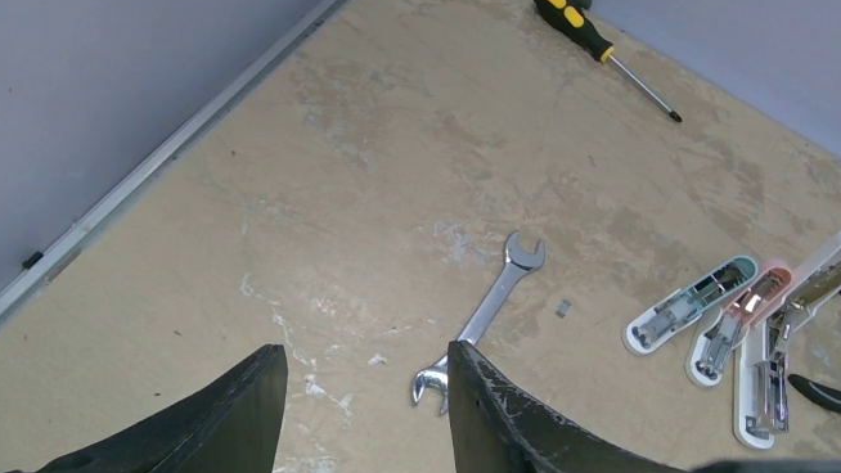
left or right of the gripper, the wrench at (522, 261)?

right

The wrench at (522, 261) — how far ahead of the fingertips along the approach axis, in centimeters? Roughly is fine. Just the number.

22

